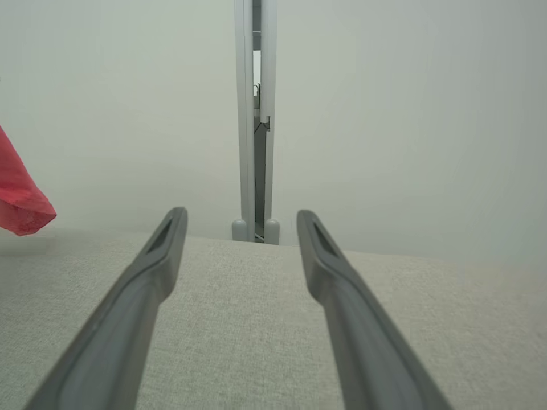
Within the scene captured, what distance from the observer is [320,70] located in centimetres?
61.4

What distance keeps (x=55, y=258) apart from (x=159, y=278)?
0.367 metres

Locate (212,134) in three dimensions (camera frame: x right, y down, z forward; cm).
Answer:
(-14.7, -17.0, 67.1)

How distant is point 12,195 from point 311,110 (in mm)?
558

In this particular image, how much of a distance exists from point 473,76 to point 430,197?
10.04 inches

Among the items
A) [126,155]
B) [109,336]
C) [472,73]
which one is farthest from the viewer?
[126,155]

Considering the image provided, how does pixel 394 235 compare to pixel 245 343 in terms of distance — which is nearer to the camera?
pixel 245 343

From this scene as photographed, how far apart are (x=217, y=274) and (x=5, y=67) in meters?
0.830

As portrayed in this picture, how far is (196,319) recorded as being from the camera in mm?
248

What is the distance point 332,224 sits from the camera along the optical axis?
727 millimetres

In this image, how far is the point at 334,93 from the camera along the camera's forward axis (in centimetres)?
62.7

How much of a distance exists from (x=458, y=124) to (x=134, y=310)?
0.725 metres

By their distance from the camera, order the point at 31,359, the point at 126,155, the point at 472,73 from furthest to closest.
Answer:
the point at 126,155 > the point at 472,73 > the point at 31,359

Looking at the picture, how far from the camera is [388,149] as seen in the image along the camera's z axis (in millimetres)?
655

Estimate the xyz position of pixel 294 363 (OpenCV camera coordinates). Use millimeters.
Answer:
(17, 125, 213)

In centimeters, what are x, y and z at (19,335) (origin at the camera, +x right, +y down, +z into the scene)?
(-22.7, 11.7, 21.6)

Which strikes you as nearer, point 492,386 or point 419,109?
point 492,386

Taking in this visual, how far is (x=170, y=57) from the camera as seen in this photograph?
62.1 cm

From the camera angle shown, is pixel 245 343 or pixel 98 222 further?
pixel 98 222

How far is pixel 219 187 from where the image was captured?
715mm

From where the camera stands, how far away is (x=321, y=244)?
91mm

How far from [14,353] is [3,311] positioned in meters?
0.071

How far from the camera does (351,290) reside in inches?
2.90
